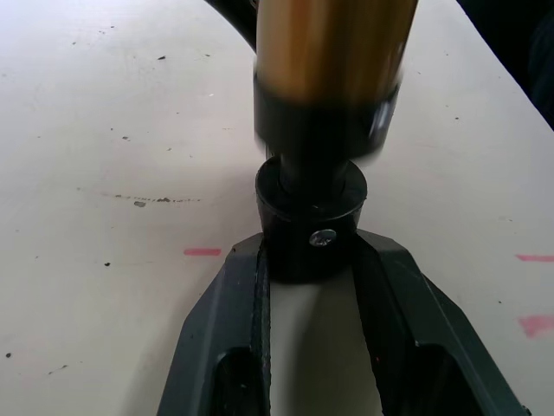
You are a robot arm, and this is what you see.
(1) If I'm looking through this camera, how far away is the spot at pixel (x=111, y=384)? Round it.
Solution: The camera is 8 cm from the spot at pixel (x=111, y=384).
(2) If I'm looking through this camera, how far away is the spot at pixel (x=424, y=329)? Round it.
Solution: The camera is 6 cm from the spot at pixel (x=424, y=329).
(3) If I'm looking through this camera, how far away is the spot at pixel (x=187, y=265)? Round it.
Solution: The camera is 10 cm from the spot at pixel (x=187, y=265).
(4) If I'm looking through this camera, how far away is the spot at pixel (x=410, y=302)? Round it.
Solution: The camera is 7 cm from the spot at pixel (x=410, y=302).
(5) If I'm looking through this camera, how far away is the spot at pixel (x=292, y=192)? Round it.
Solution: The camera is 8 cm from the spot at pixel (x=292, y=192).
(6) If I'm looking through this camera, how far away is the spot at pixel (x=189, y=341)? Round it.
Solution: The camera is 6 cm from the spot at pixel (x=189, y=341).
